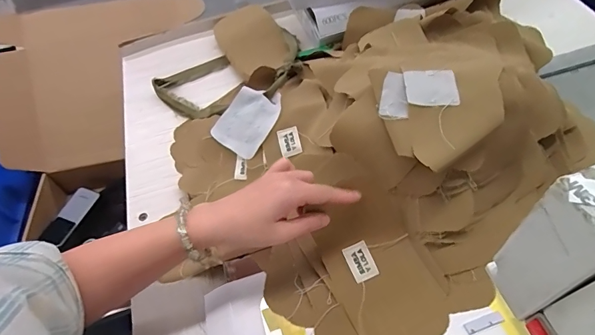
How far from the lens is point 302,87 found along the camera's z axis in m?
0.56

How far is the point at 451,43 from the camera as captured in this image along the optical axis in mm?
563

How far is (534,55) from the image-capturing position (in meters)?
0.56

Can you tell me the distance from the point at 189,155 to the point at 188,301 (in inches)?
8.05

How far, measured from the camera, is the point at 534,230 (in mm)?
227

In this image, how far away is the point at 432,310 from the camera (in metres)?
0.39

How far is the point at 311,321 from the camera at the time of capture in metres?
0.40

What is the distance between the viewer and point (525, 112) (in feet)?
1.34

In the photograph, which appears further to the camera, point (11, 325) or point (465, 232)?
point (465, 232)

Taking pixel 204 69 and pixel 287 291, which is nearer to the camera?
pixel 287 291

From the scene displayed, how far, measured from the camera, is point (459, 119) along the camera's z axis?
1.245 ft

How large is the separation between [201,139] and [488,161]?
0.37 m

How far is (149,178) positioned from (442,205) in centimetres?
39.5

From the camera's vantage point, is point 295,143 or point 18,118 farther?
point 18,118

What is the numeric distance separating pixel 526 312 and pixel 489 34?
44.3cm

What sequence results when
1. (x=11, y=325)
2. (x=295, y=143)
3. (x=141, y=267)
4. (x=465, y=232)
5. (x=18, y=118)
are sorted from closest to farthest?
(x=11, y=325) → (x=141, y=267) → (x=465, y=232) → (x=295, y=143) → (x=18, y=118)

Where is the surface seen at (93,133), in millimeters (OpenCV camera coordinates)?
(-421, -69, 790)

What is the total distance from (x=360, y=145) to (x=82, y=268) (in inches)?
11.92

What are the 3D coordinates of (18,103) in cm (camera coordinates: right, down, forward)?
(-54.5, -12.4, 74.9)

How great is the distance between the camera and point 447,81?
0.40 metres

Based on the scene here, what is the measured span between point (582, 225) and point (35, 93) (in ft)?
2.88

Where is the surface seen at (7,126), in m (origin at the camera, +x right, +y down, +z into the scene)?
(-0.570, -0.080, 0.753)

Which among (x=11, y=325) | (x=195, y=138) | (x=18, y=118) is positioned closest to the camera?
(x=11, y=325)
